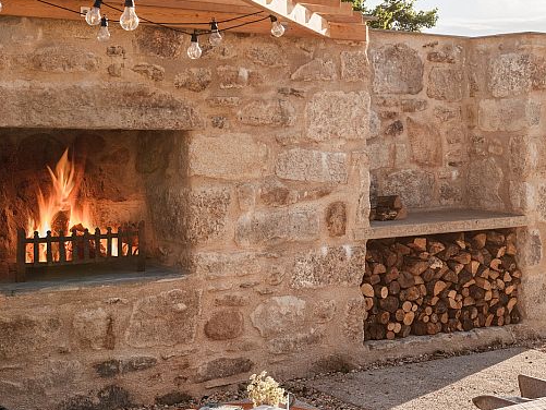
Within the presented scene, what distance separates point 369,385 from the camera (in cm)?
523

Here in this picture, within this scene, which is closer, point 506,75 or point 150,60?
point 150,60

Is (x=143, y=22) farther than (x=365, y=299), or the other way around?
(x=365, y=299)

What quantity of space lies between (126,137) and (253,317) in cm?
135

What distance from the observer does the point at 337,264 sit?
17.9ft

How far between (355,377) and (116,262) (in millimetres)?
1565

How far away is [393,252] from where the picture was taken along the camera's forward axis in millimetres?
5978

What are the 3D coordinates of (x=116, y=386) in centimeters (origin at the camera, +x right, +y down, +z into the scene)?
(-81, 94, 481)

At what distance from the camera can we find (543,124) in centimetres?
615

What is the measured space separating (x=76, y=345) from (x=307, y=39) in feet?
6.99

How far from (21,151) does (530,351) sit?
3509 millimetres

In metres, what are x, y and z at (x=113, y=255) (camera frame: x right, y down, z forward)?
(-0.91, 0.29, 5.25)

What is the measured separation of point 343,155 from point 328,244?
548mm

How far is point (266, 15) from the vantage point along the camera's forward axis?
462 cm

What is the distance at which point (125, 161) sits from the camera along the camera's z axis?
218 inches

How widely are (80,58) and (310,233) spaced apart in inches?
66.4

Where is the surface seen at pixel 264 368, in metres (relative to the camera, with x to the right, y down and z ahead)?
(-0.05, 0.93, 5.22)

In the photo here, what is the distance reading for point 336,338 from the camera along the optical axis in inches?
217

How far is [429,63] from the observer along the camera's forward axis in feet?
20.8

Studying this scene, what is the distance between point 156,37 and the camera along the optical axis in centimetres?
476

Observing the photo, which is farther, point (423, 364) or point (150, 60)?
point (423, 364)
